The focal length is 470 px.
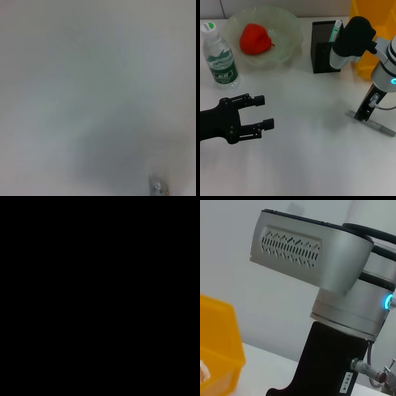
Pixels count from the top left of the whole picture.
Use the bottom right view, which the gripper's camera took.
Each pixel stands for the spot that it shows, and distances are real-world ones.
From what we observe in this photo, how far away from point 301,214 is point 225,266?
0.569ft

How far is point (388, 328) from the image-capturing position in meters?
2.501

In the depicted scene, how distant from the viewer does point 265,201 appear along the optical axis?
2.844ft

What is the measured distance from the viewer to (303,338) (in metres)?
0.887

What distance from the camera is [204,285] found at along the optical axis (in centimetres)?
90.1

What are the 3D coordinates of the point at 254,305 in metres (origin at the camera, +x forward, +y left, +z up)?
(0.892, 0.082, -0.013)

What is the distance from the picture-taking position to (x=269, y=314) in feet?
2.919

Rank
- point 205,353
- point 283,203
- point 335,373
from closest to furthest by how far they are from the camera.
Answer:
point 335,373
point 205,353
point 283,203

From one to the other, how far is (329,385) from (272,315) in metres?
0.495

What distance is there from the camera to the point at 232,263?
88.9cm

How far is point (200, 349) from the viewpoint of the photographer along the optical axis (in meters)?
0.561

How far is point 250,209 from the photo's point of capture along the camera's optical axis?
0.872 m

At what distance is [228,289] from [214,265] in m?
0.053

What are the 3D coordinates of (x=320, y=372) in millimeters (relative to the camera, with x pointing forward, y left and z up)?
(403, -18, -62)

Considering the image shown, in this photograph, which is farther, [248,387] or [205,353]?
[248,387]

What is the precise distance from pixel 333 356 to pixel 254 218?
525mm

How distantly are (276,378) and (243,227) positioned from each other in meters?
0.303

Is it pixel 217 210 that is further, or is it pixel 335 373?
pixel 217 210

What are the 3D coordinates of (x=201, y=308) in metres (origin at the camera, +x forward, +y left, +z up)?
(0.556, 0.114, -0.012)

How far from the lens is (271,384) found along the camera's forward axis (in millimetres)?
697

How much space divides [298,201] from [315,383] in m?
0.517

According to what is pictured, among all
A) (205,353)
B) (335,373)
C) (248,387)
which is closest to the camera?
(335,373)
